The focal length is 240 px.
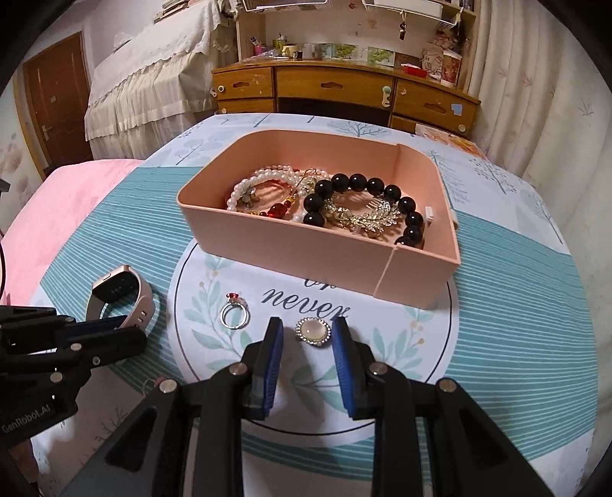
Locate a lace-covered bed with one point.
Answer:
(153, 76)

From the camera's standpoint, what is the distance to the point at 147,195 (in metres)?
0.221

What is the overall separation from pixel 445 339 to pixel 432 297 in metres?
0.030

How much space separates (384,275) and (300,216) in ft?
0.272

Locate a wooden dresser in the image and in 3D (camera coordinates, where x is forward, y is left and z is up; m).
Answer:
(344,91), at (0.737, -0.149, 0.683)

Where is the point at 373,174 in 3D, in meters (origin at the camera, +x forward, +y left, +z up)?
(0.209, -0.065, 0.086)

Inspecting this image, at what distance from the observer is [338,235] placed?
0.112 m

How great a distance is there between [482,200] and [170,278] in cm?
32.8

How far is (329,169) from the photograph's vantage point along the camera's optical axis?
220 millimetres

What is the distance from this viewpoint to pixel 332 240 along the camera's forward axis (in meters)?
0.116

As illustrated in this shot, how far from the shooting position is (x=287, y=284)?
0.490 feet

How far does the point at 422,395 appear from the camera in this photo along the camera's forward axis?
0.067 m

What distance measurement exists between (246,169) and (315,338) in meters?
0.168

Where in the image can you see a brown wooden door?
(53, 107)

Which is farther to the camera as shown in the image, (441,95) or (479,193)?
(441,95)

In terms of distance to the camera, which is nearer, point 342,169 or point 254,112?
point 342,169

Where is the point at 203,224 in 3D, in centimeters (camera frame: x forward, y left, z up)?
(13.8, 6.6, 2.5)

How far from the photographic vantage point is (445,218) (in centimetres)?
12.5

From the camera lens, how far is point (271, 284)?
15.0 cm

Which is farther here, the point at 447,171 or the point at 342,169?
the point at 447,171
